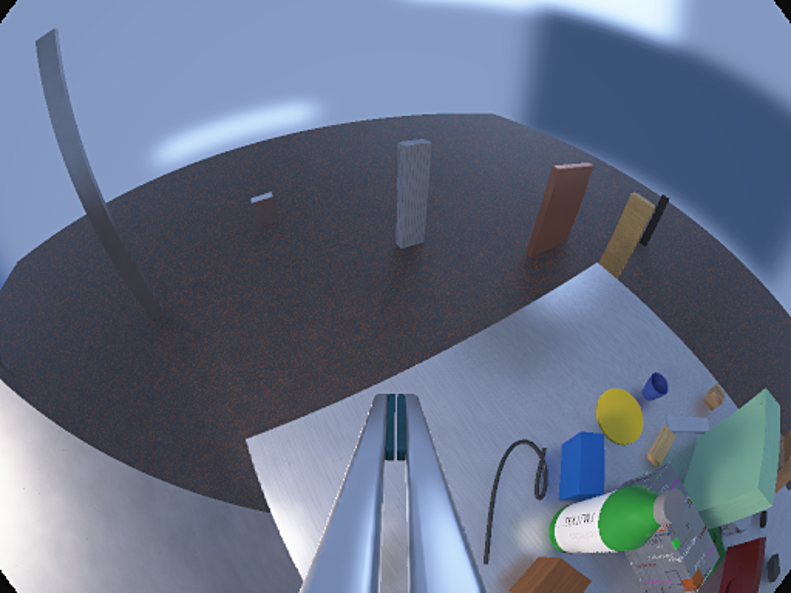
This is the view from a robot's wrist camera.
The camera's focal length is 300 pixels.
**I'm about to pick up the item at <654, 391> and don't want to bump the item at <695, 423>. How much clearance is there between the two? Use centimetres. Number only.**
3.8

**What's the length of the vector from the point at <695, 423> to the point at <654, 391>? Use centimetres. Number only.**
14.8

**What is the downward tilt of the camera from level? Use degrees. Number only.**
46

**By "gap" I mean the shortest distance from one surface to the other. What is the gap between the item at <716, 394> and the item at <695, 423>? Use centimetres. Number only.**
3.2

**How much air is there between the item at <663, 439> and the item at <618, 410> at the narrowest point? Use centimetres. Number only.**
3.3

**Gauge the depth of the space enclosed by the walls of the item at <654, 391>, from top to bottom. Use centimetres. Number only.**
2.6

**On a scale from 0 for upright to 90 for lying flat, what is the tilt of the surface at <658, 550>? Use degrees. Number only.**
0

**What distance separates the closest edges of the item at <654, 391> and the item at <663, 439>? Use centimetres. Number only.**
5.0

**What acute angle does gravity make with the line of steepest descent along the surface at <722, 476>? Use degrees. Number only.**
0

